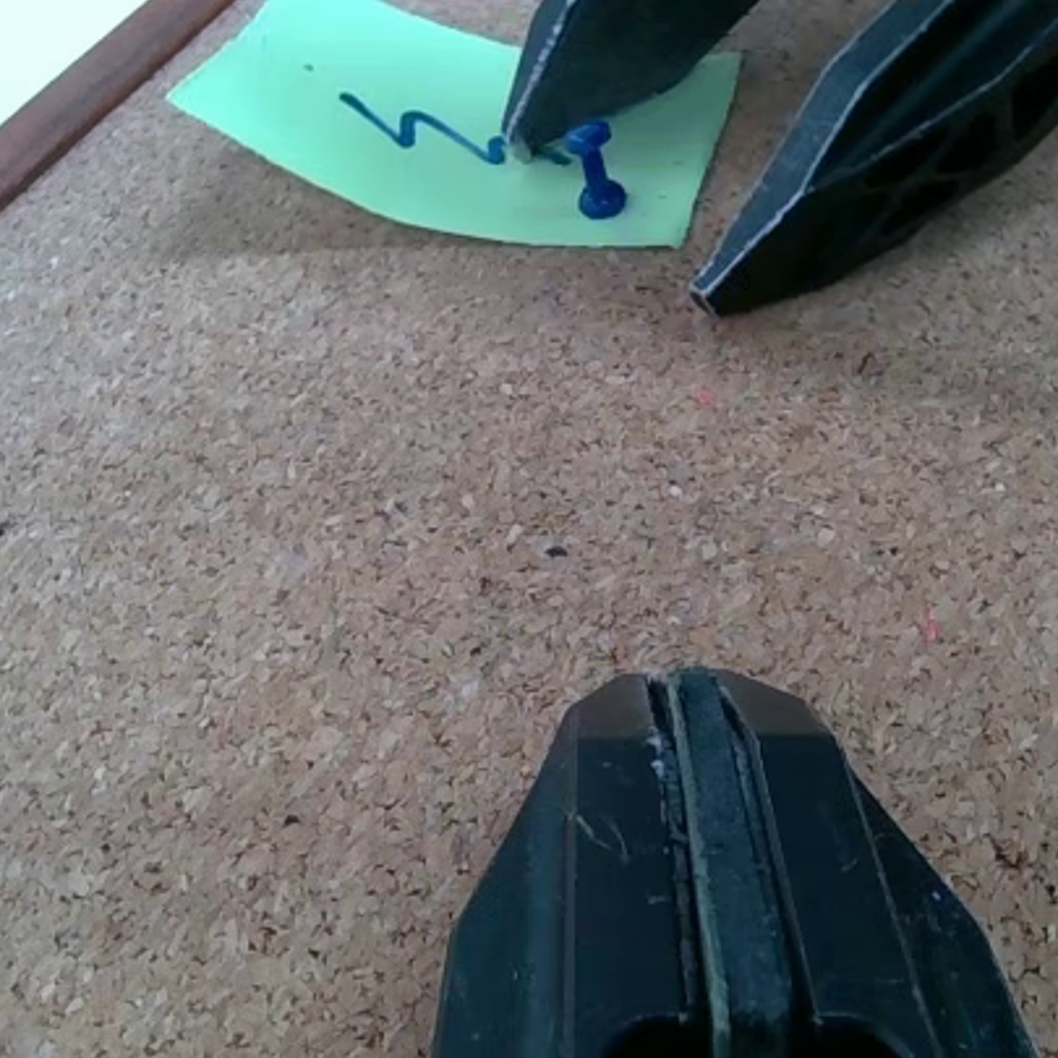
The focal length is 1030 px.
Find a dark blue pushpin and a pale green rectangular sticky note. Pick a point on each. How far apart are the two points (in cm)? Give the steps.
Dark blue pushpin: pixel (602, 199), depth ~ 15.4 cm
Pale green rectangular sticky note: pixel (278, 87), depth ~ 16.2 cm
Offset in the image plane ~ 5.6 cm
Depth offset = 16.2 - 15.4 = 0.8 cm
Total distance = sqrt(offset in the image plane**2 + depth offset**2) = sqrt(5.6**2 + 0.8**2) = 5.7 cm
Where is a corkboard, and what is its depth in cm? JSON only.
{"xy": [197, 560], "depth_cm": 13.1}
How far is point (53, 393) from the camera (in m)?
0.154
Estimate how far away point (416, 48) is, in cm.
18.0
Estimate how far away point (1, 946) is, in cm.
10.6
